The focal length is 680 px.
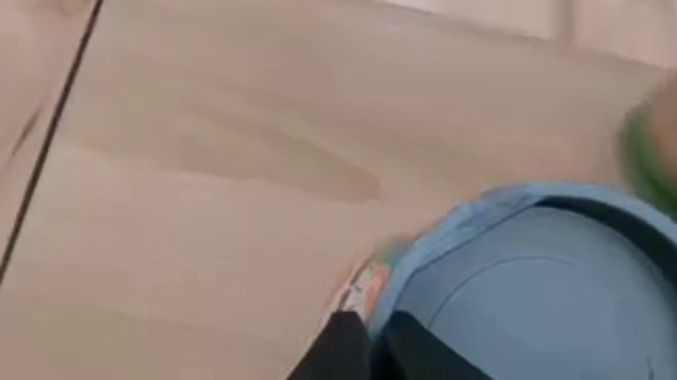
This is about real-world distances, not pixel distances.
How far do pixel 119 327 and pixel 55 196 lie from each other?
5.2 cm

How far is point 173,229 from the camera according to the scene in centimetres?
22.9

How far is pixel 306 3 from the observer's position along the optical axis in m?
0.29

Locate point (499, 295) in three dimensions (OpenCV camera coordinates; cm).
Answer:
(2.6, 1.7, 10.8)

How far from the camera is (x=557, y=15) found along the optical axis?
1.294ft

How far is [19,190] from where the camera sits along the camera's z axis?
0.27 meters

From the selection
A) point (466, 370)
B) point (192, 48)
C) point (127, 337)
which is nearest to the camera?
point (466, 370)

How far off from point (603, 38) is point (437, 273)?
330 mm

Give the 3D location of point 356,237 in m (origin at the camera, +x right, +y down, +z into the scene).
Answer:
(0.006, 0.017, 0.242)

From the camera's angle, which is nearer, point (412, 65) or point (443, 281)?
point (443, 281)

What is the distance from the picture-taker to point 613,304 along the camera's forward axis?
4.35 inches

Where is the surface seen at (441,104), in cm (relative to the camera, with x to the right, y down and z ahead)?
(4.2, -3.4, 28.1)

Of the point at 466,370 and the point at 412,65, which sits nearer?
the point at 466,370

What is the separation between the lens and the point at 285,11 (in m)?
0.29

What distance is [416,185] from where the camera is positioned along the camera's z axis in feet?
0.85

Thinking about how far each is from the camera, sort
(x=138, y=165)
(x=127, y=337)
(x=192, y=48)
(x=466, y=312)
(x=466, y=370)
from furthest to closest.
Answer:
1. (x=192, y=48)
2. (x=138, y=165)
3. (x=127, y=337)
4. (x=466, y=312)
5. (x=466, y=370)

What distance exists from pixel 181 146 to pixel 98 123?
31mm

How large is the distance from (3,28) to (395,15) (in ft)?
0.59

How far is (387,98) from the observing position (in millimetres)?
277

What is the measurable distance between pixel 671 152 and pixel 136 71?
20.6 cm

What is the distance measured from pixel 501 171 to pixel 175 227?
12.8 centimetres

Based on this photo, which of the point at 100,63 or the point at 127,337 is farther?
the point at 100,63

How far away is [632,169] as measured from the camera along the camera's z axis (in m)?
0.28
